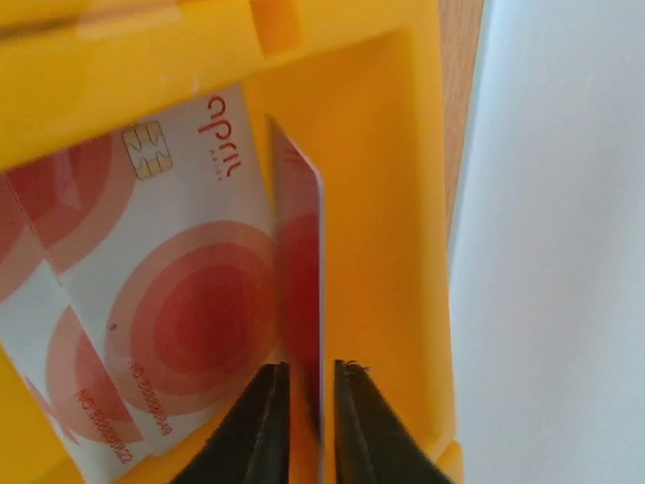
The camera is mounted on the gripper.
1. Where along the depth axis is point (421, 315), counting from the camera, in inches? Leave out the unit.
4.0
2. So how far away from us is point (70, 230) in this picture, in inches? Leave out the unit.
3.5
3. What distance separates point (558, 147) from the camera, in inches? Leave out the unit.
9.3
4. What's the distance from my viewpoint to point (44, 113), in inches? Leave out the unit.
1.7
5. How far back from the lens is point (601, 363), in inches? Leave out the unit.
9.4
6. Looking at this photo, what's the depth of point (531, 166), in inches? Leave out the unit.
9.7
